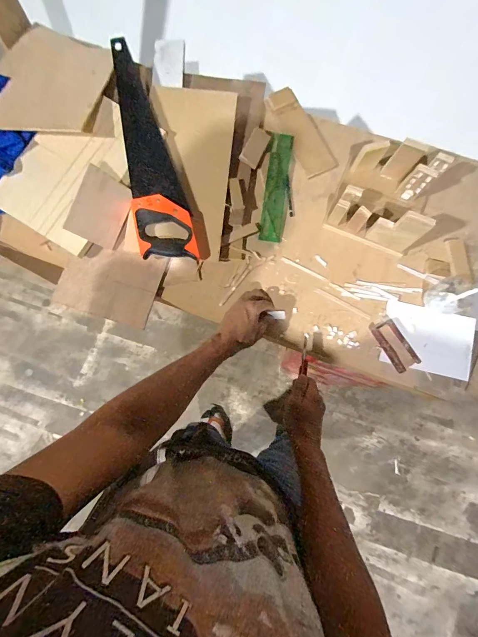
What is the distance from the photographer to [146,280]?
2.011ft

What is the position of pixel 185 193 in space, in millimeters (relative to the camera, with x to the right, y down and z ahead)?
(-105, -247, 619)

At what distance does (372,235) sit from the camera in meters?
0.619

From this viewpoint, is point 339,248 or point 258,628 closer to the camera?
point 258,628

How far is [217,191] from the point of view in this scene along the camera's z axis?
63.0 cm

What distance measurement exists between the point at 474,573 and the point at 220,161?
5.320ft

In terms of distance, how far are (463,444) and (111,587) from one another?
1.436m

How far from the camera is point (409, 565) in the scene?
1.156 meters

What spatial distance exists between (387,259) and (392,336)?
0.170m

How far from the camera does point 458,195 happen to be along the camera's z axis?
2.192 feet

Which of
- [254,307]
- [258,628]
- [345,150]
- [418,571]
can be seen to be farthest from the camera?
[418,571]

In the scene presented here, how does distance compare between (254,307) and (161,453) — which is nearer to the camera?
(161,453)

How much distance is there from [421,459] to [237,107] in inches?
52.91

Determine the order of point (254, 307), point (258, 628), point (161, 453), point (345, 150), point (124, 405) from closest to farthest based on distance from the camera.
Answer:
point (258, 628) < point (124, 405) < point (161, 453) < point (254, 307) < point (345, 150)

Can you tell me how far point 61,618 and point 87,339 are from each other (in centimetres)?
127.2

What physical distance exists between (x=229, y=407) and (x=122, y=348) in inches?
19.98

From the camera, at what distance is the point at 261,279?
2.062ft

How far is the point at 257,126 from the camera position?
0.678 meters

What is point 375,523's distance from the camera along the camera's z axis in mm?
1184

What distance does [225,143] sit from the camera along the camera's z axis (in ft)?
2.130

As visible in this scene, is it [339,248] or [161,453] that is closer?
[161,453]

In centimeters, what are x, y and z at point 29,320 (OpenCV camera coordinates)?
(-85.3, 0.9, 127.1)

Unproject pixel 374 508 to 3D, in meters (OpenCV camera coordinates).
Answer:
(0.519, 0.727, 1.195)
